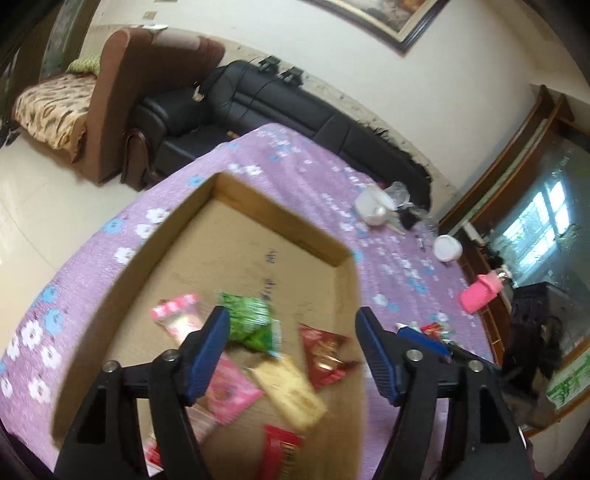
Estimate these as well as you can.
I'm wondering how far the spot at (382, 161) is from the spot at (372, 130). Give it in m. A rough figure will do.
0.27 metres
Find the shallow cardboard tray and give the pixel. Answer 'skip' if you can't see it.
(166, 237)
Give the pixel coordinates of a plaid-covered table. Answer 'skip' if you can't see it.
skip
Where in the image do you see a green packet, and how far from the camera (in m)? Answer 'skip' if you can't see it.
(249, 320), 0.16 metres
